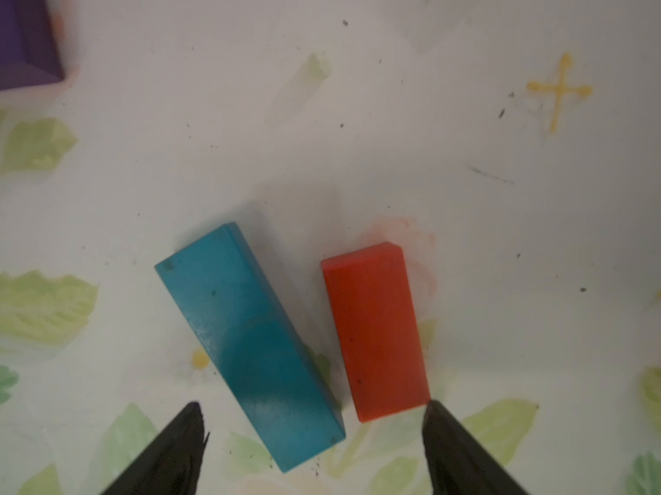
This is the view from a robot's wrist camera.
> Estimate the distance between the fingertips and the red block seen at (365, 275). Answer in mm.
45 millimeters.
> how far left or right do the fingers have to go to be in line with the blue block seen at (213, 279)
Answer in mm.
35 millimeters left.
> Check the wrist cam and decide if the hand goes up or down to aim at the blue block seen at (213, 279).
Up.
> For this image, determine the depth of the blue block seen at (213, 279). Answer in mm.
103 millimeters.
